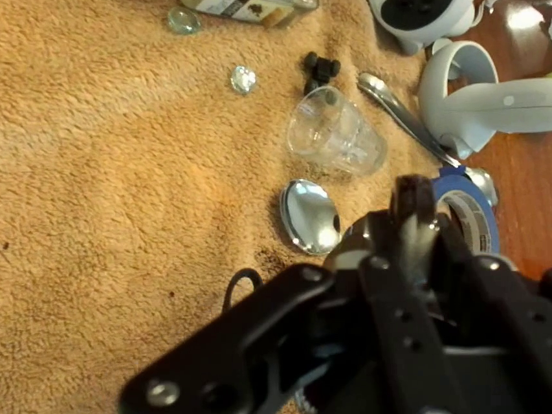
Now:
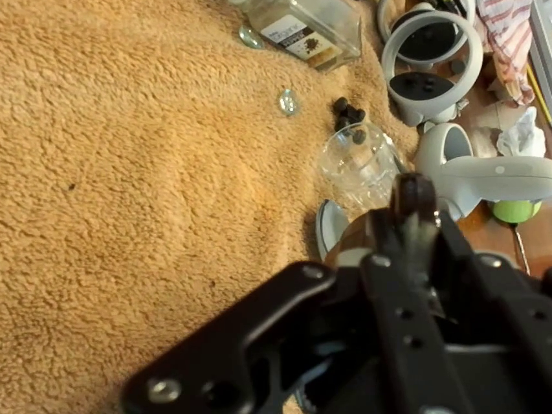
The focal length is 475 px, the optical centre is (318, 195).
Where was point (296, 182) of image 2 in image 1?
[256, 168]
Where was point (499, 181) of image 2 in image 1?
[509, 113]
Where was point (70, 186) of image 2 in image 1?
[4, 245]
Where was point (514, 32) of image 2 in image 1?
out of view
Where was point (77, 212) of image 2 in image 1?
[17, 267]
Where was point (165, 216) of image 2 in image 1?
[108, 246]
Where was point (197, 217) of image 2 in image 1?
[147, 234]
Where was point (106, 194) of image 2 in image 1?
[44, 241]
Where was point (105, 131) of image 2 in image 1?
[32, 180]
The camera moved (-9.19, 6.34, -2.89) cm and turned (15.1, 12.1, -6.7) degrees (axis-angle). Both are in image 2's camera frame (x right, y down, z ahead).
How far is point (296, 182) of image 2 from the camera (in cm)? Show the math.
Match in image 1: (256, 168)
Lens distortion: small
Corrected for the turn = (256, 168) rotated by (-15.1, -12.1, 6.7) degrees = (143, 283)
Parallax in x = 143 − 296 = -153 px
Pixels from centre = 143 − 318 = -175 px
Depth = (focal length × move right − pixels from centre × move ahead) / parallax = (475 × (-9.19) − (-175) × (-2.89)) / (-153) = (-4365.25 − 505.75) / (-153) = -4871 / (-153) = 31.8 cm
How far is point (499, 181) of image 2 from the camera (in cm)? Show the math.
Match in image 1: (509, 113)
Lens distortion: small
Corrected for the turn = (509, 113) rotated by (-15.1, -12.1, 6.7) degrees = (400, 256)
Parallax in x = 400 − 499 = -99 px
Pixels from centre = 400 − 318 = 82 px
Depth = (focal length × move right − pixels from centre × move ahead) / parallax = (475 × (-9.19) − 82 × (-2.89)) / (-99) = (-4365.25 − (-236.98)) / (-99) = -4128.27 / (-99) = 41.7 cm
